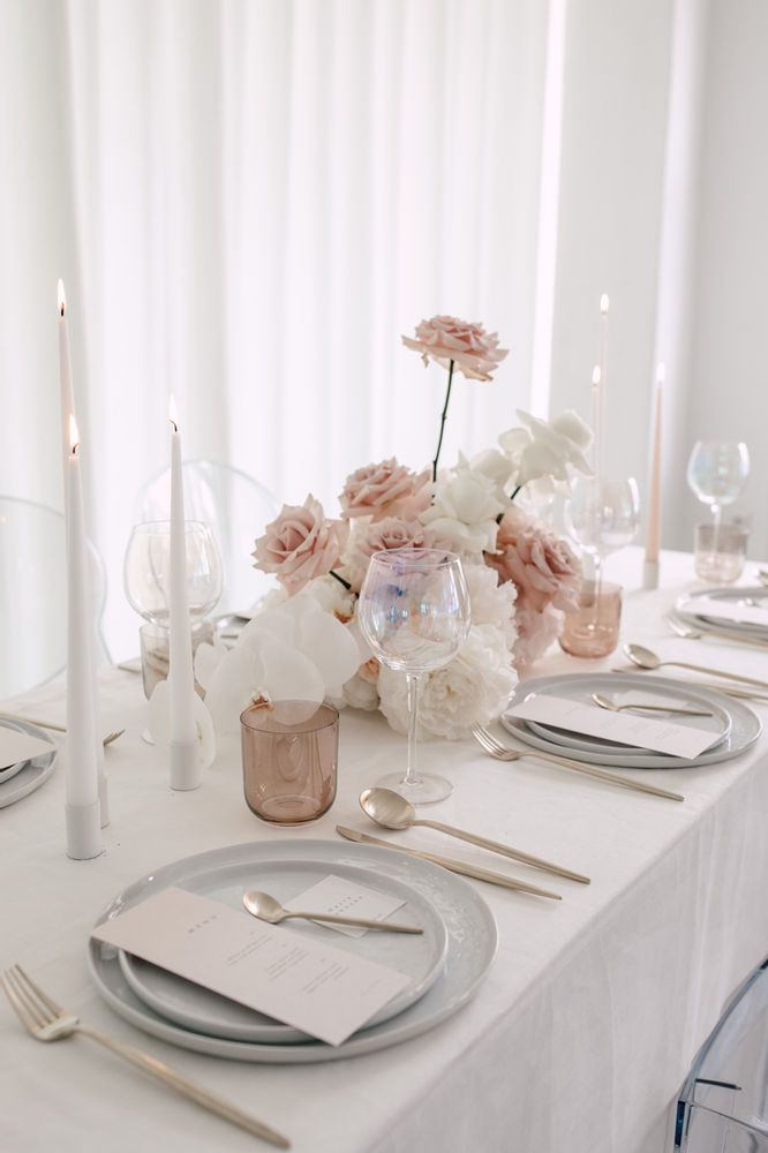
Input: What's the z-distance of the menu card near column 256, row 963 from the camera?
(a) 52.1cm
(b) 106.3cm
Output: b
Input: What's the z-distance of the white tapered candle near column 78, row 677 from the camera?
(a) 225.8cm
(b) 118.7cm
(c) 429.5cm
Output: b
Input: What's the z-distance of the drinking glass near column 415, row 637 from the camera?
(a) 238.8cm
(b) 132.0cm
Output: b
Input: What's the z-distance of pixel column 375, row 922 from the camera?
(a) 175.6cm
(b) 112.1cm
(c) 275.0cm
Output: b
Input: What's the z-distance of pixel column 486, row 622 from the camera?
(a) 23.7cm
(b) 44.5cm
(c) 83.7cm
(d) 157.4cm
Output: d
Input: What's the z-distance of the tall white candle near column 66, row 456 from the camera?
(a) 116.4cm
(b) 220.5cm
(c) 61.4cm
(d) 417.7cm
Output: a
